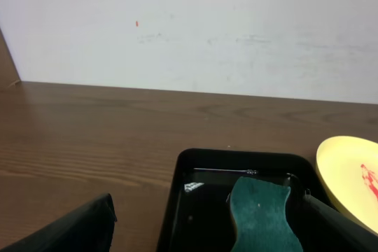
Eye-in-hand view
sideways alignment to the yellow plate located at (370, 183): right by 23.0 cm
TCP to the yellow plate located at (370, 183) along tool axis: 17.6 cm
